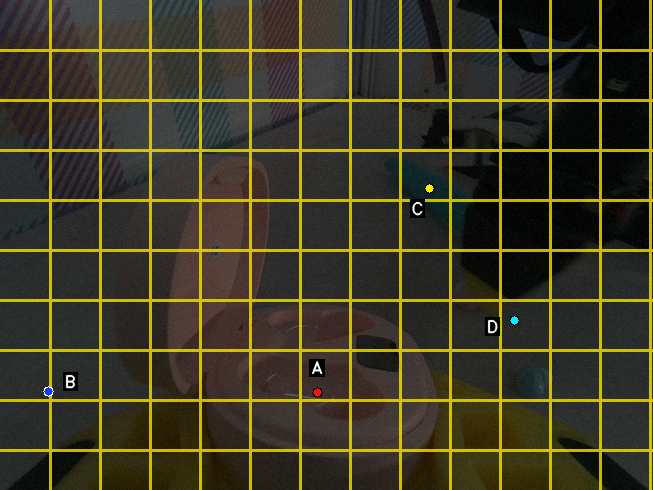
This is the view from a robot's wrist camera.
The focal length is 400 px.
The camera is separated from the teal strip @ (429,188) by 42.8 cm.
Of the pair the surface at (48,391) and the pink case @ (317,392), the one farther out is the surface at (48,391).
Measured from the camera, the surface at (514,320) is 31.3 cm away.
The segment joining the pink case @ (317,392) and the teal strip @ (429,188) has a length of 38.9 cm.
